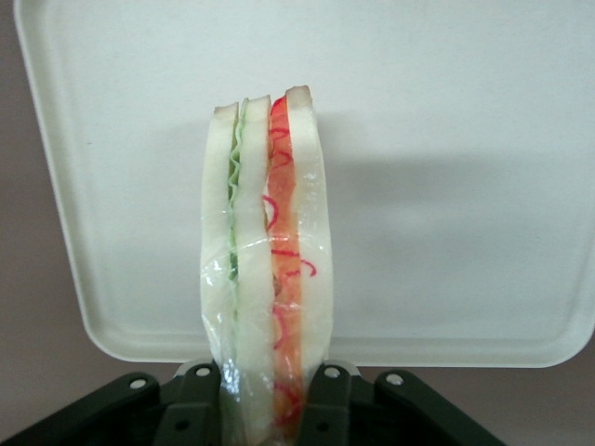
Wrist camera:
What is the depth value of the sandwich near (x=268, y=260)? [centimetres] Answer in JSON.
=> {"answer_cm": 11.9}
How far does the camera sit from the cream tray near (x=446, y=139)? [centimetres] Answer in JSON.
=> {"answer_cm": 23.0}
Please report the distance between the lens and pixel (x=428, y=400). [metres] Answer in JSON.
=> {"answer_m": 0.102}
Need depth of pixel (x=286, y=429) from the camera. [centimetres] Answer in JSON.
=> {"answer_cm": 11.3}
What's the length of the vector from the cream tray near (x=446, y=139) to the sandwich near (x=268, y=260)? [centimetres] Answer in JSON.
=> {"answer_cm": 16.6}
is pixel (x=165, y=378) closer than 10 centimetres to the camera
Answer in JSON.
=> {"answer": false}
